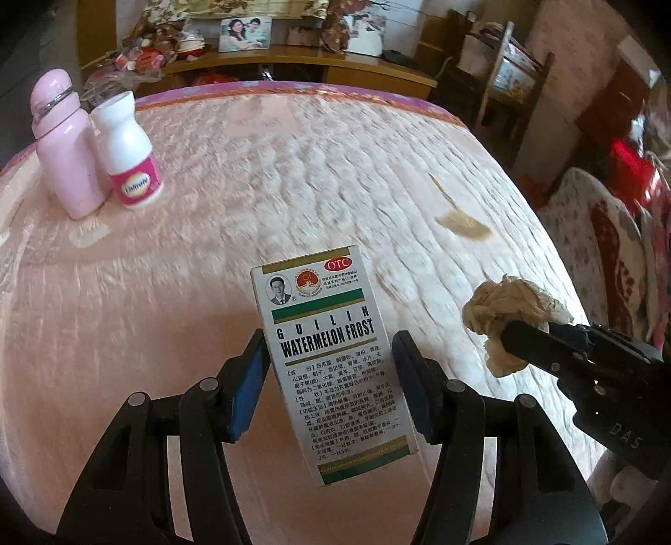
Query: Depth estimate for the spot at pixel (419, 246), please.
Result: approximately 21.2 cm
Query: The spot at pixel (467, 268) and the spot at pixel (477, 365): distance?
Result: approximately 8.8 cm
Query: What's the range from the camera to the spot at pixel (477, 365)?
Result: approximately 15.9 cm
Query: How far away does the spot at pixel (404, 339) sit from the point where this was shot?
Result: approximately 10.0 cm
Query: Say which is more distant from the camera: the spot at pixel (245, 258) or the spot at pixel (423, 222).
Result: the spot at pixel (423, 222)
